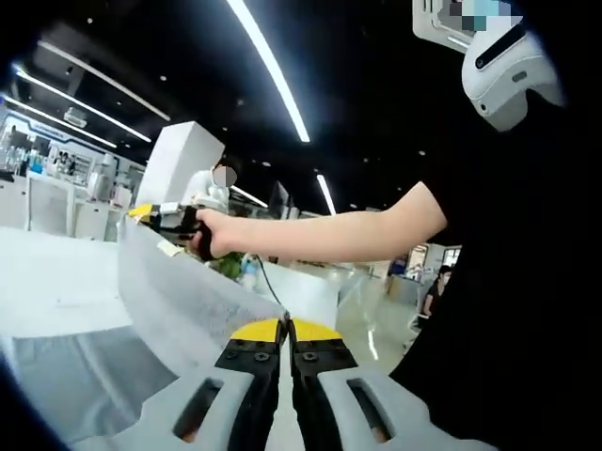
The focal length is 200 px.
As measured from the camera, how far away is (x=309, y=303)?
39.75 inches

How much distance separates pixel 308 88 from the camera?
6.507ft

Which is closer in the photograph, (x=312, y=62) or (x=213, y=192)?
(x=213, y=192)

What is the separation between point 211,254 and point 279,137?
3366 millimetres

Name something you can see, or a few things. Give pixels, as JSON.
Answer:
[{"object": "white tabletop", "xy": [56, 272]}]

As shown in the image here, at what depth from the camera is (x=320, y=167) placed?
3948mm

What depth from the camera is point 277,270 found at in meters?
1.713

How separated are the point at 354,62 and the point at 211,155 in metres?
3.102

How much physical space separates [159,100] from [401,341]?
5.586 metres

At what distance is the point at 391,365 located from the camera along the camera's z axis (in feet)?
5.154

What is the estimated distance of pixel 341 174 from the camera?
12.944ft

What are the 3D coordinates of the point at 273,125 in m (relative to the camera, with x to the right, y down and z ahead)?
(-0.317, -1.689, 2.935)

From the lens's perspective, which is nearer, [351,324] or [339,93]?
[339,93]

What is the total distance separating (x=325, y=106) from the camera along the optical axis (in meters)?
2.233

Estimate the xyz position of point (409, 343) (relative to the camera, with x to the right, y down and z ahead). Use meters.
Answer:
(1.602, 1.570, 2.045)

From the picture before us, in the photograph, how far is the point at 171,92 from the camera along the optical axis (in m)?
2.230

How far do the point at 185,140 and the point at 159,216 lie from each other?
3.465 meters

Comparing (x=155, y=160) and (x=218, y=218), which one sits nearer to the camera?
(x=218, y=218)
